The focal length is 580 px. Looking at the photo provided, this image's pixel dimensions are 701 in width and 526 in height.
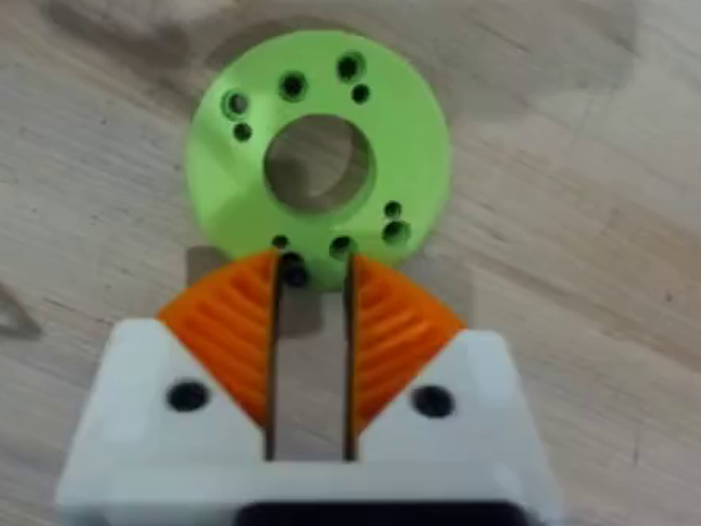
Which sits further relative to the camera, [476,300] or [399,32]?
[476,300]

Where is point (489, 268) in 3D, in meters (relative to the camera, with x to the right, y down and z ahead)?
(0.054, 0.002, 0.232)

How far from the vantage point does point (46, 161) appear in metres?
0.20

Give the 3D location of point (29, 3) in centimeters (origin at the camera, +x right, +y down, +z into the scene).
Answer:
(-10.8, -8.8, 18.3)

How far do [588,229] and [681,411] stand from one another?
97mm

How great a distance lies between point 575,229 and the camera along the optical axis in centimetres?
23.2

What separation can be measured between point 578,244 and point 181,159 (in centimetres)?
15.6

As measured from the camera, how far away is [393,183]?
20.9 cm

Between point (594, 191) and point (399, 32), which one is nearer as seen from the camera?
point (399, 32)

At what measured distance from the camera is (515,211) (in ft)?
0.74

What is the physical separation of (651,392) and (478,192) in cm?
12.0

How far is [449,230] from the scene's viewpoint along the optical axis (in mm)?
226

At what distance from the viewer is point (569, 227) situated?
0.23 m

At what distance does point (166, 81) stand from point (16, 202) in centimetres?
7.2

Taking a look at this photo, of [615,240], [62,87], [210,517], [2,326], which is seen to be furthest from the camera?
[615,240]

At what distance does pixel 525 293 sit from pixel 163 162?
0.491ft

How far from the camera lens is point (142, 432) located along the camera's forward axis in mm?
127

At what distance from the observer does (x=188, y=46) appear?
194 millimetres

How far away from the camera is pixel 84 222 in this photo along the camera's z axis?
8.15 inches

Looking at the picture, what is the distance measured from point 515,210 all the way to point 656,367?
96 millimetres

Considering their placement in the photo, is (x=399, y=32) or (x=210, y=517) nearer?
(x=210, y=517)

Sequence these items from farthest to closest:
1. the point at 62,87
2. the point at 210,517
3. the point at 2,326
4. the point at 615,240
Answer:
the point at 615,240
the point at 2,326
the point at 62,87
the point at 210,517

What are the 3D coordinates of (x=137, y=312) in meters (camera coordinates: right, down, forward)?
(-0.083, 0.020, 0.220)
